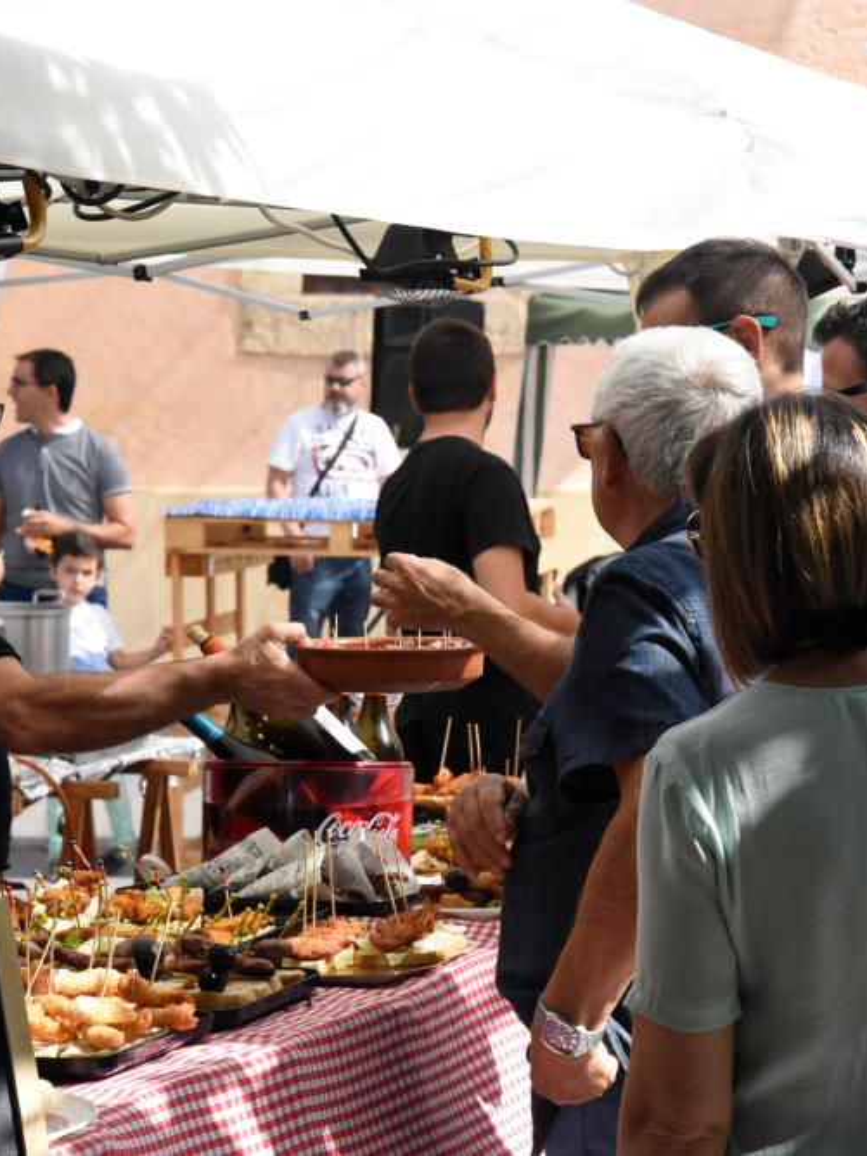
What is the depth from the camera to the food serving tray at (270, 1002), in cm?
310.0
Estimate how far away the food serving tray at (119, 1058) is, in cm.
273.6
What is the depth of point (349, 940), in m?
3.41
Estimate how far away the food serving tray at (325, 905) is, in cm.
366.0
